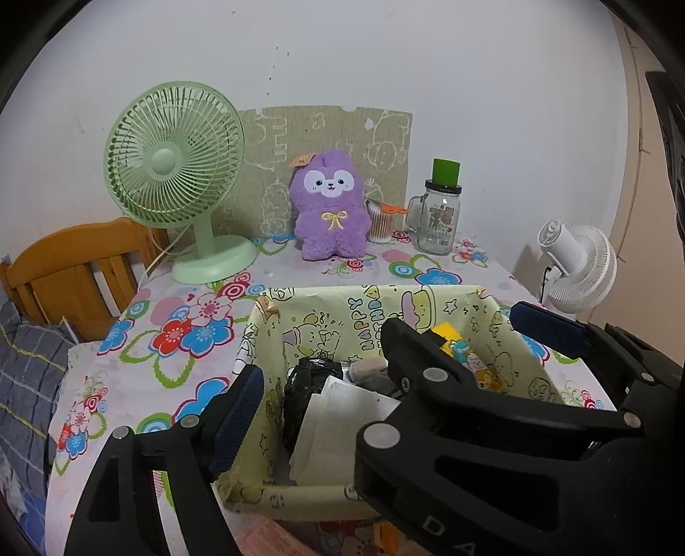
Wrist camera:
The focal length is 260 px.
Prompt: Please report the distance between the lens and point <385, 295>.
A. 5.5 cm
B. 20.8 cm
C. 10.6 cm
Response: B. 20.8 cm

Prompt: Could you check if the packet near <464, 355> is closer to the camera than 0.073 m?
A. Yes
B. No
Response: B. No

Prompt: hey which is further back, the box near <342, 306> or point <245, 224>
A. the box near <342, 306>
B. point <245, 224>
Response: B. point <245, 224>

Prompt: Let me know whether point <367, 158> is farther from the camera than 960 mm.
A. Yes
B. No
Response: B. No

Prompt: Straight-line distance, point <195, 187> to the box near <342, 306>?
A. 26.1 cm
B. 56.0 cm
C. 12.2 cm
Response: A. 26.1 cm

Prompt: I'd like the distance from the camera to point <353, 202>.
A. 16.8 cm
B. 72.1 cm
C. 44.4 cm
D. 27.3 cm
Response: C. 44.4 cm

